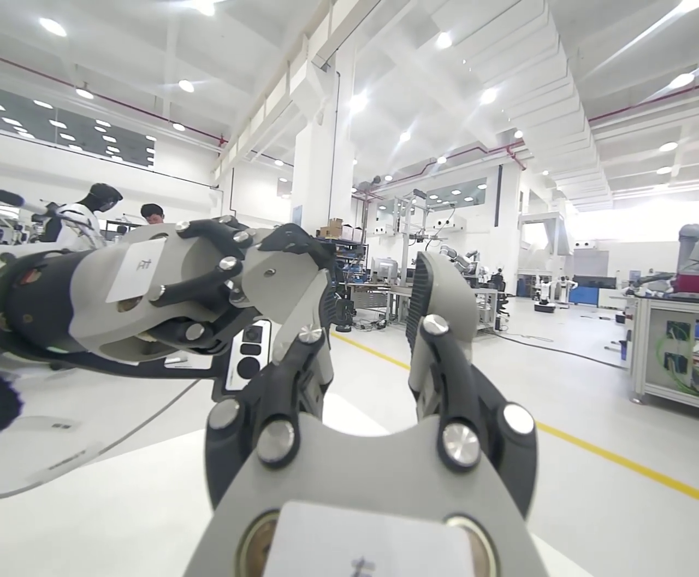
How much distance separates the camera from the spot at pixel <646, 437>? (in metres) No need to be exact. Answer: Around 1.66m.
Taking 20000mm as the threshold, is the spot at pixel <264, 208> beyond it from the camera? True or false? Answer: False.
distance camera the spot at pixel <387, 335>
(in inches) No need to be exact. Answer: Around 149in.
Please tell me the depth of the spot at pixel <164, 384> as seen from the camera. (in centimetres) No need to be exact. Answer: Around 188cm.
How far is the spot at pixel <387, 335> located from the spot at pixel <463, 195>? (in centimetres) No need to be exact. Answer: Around 813cm.
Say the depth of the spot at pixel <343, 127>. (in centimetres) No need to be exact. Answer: Around 591cm.
